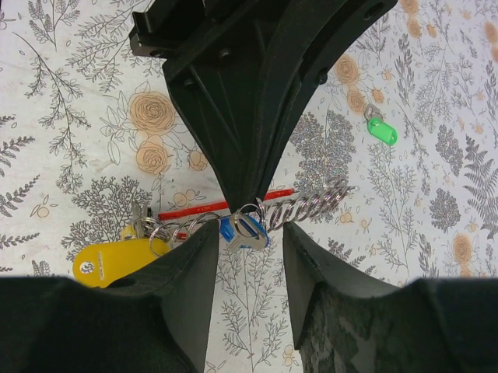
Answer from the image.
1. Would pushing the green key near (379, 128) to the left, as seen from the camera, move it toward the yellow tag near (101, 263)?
yes
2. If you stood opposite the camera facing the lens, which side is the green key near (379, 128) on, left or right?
left
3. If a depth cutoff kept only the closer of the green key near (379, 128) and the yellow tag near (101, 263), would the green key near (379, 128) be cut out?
yes
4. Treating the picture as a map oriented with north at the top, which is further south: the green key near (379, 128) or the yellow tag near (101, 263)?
the yellow tag
